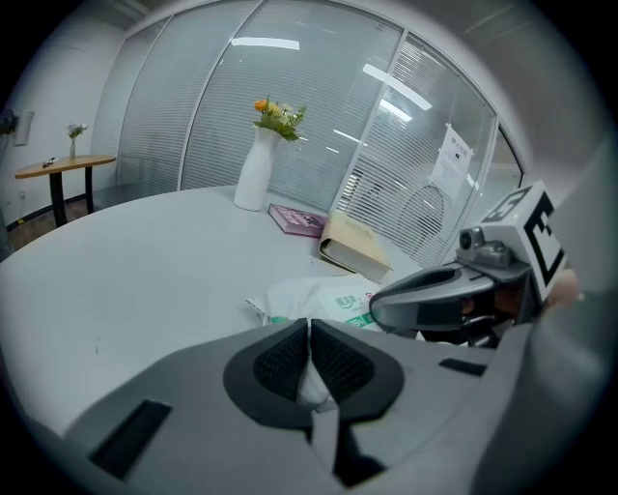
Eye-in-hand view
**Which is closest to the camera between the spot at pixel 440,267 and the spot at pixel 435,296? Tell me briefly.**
Closer: the spot at pixel 435,296

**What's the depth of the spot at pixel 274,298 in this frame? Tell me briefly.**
The depth is 12.7 cm.

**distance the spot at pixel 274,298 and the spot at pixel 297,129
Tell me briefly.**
Roughly 92.6 cm in a straight line.

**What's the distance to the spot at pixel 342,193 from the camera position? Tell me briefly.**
That's 84.8 cm.

